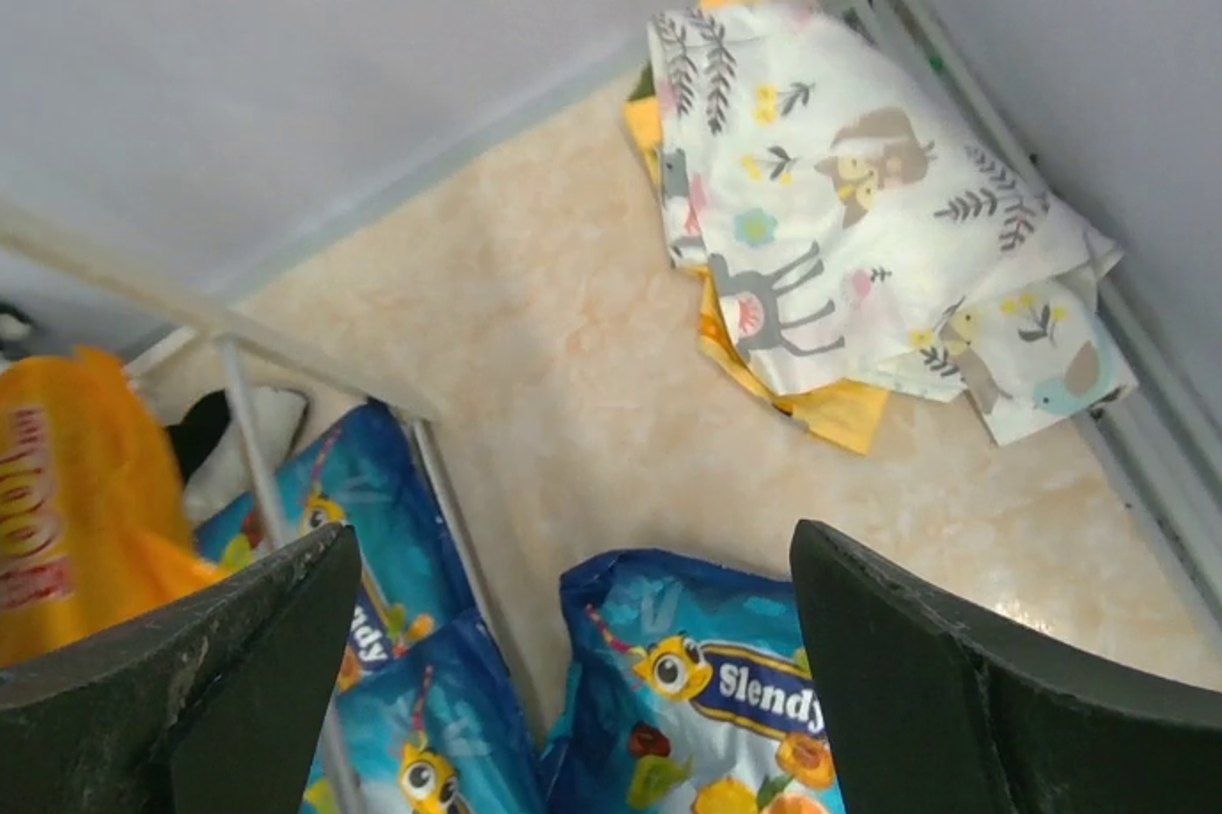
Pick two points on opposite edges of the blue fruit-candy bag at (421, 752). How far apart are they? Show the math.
Physical span ≈ 10.0 cm
Edges: (355, 770), (526, 726)
Span in the image = √((526 - 355)² + (770 - 726)²) = 177 px
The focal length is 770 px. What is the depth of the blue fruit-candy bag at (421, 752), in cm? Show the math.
Depth = focal length · physical span / span in the image = 770 · 10.0 / 177 = 43.5 cm
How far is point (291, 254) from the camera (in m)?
0.632
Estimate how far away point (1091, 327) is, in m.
0.389
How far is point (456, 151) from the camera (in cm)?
59.3
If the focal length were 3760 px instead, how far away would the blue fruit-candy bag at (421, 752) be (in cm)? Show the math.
Depth = focal length · physical span / span in the image = 3760 · 10.0 / 177 = 212.4 cm
